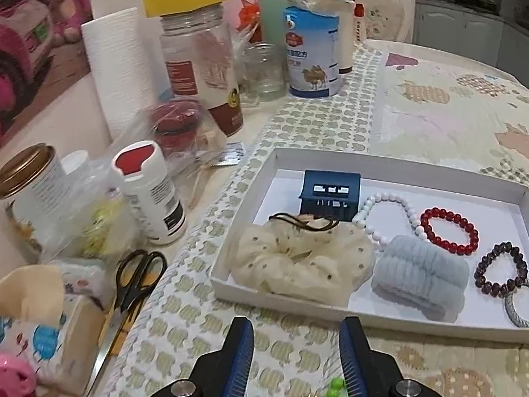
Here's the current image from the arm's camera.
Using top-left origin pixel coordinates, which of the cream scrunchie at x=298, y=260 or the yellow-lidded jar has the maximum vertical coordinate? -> the cream scrunchie
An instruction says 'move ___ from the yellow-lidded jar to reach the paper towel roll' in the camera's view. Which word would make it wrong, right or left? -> right
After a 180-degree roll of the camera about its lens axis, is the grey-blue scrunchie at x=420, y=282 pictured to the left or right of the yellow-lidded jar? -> left
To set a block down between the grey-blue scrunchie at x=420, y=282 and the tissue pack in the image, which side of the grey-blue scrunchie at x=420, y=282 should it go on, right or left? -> left
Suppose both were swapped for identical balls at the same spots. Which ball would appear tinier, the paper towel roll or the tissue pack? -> the paper towel roll
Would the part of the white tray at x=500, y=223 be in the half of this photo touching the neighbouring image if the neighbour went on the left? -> no
